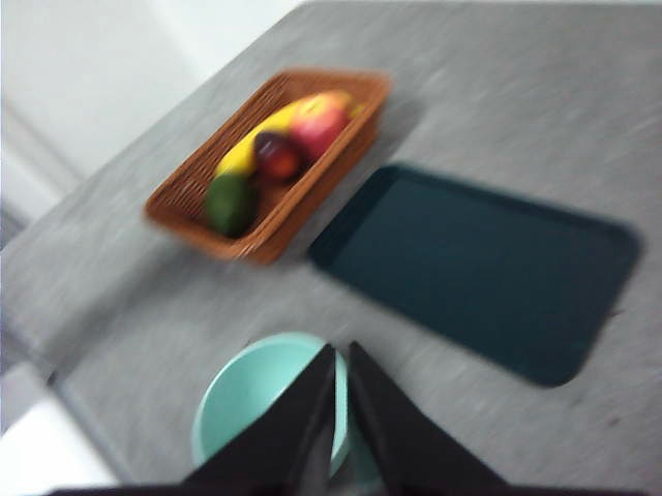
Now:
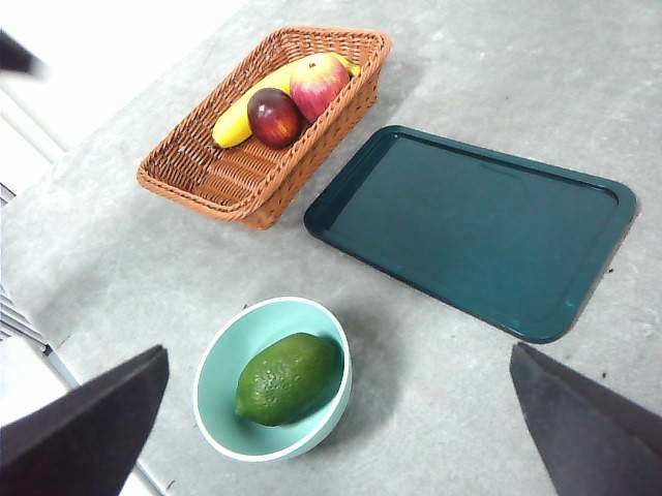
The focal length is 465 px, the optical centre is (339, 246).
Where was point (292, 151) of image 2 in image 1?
[294, 190]
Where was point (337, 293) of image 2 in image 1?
[342, 330]
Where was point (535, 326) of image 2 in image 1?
[542, 369]
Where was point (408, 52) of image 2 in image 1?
[408, 92]
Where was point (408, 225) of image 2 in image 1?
[411, 262]
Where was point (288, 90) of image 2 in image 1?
[290, 131]
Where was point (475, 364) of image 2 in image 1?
[479, 405]
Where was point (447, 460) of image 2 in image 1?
out of view
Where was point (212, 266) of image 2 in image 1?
[217, 301]
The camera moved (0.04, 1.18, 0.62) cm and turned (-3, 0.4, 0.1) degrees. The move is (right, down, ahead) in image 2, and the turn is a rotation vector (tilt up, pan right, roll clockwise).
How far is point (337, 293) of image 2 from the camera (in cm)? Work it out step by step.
Match in image 1: (342, 330)
Lens distortion: small
Corrected for the turn = (342, 330) rotated by (3, -0.4, -0.1) degrees = (339, 305)
Shift in y = 305 - 293 = 12 px
Pixels from centre = 305 - 246 = 59 px
Depth = (focal length * move down - pixels from centre * move ahead) / shift = (465 * 1.18 - 59 * 0.62) / 12 = (548.7 - 36.58) / 12 = 512.12 / 12 = 42.7 cm
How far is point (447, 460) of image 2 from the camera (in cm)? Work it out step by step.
Match in image 1: out of view, so can't triangulate
Estimated depth ≈ 31.8 cm
